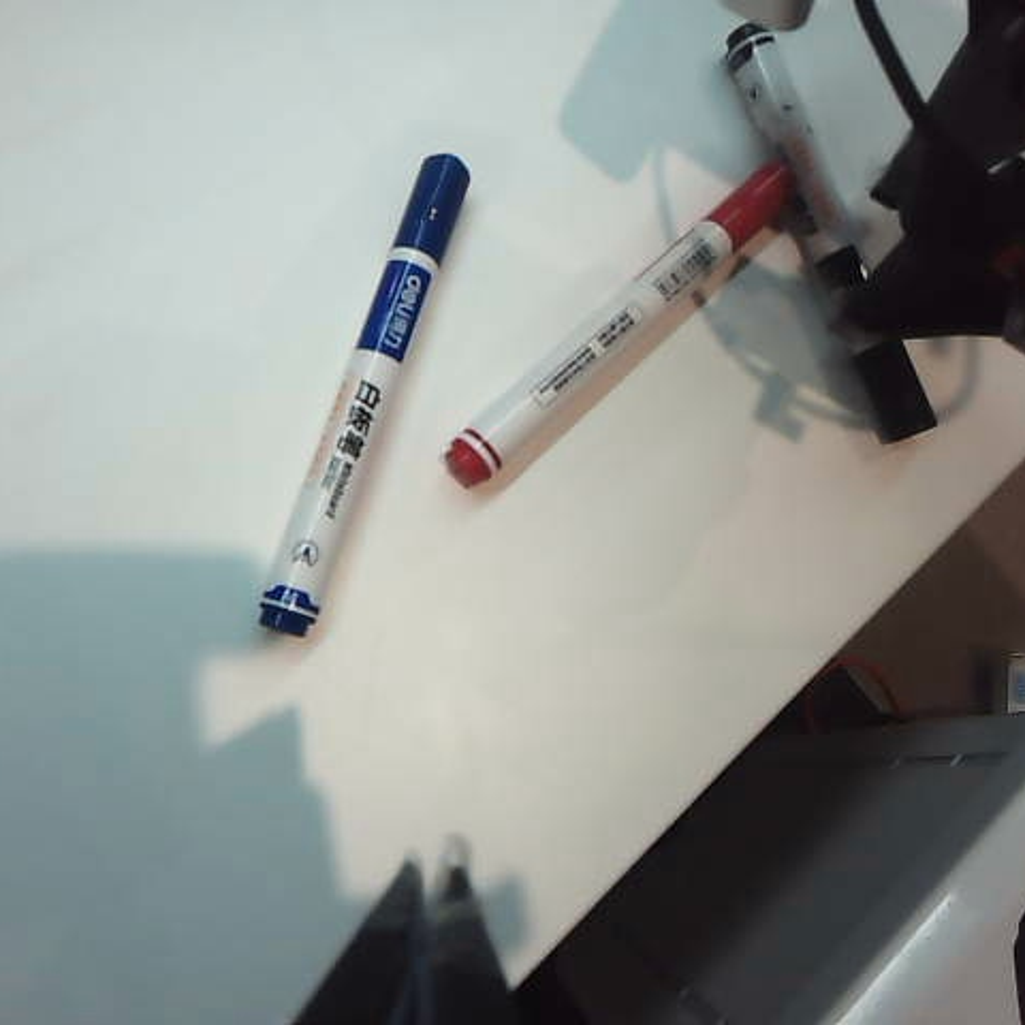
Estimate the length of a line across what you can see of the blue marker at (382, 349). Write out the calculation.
Real span ~ 14.5 cm
Edges: (280, 632), (453, 156)
Apparent span = sqrt((453 - 280)**2 + (632 - 156)**2) = 506 px
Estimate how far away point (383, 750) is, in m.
0.265
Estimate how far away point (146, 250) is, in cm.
27.3
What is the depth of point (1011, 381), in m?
0.331
